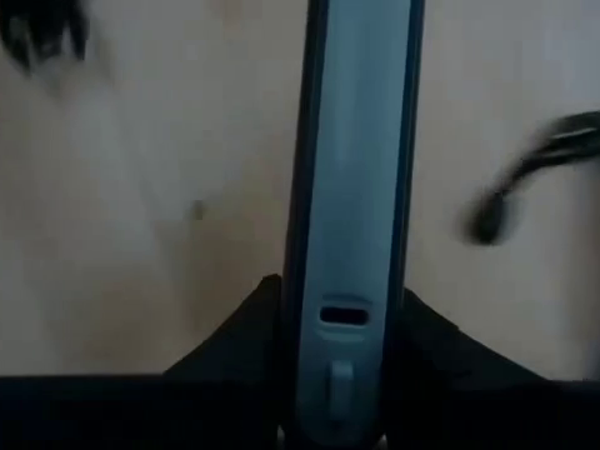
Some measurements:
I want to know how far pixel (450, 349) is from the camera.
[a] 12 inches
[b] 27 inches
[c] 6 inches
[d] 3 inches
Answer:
[d] 3 inches
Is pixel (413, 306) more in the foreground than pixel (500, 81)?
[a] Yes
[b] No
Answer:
[a] Yes
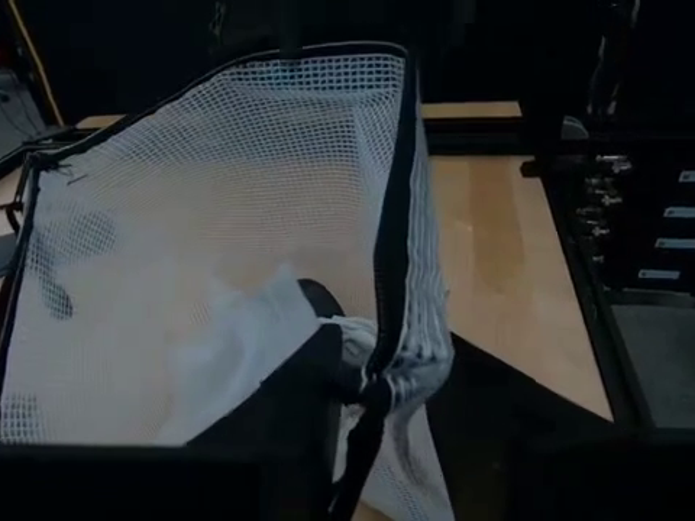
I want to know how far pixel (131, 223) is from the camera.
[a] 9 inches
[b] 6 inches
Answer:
[a] 9 inches
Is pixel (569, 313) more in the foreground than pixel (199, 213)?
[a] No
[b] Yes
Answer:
[a] No
